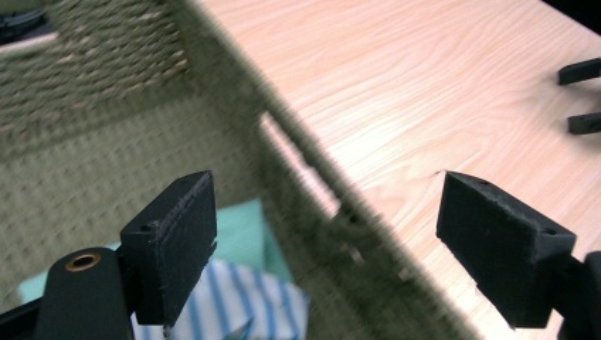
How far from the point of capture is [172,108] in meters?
0.29

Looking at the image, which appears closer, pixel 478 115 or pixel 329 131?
pixel 329 131

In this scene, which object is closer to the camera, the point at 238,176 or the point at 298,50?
the point at 238,176

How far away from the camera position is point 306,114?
1.034 ft

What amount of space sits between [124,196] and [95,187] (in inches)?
0.98

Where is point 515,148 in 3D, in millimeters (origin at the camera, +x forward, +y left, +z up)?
(323, -227, 24)

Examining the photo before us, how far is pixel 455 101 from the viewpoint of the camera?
349 mm

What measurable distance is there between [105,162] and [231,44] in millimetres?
162

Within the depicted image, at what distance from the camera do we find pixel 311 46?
14.56 inches

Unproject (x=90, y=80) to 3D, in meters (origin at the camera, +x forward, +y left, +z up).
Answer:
(0.269, 0.186, 0.080)

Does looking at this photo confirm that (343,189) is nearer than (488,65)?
Yes

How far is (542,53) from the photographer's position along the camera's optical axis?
16.45 inches

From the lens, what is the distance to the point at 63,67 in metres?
0.25

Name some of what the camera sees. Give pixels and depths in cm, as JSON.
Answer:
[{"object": "cloth", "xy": [234, 303], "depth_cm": 16.9}]

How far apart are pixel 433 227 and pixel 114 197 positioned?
266 millimetres

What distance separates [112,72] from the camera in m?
0.28

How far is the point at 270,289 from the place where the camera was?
0.18 meters

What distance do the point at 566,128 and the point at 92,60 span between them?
0.49 m
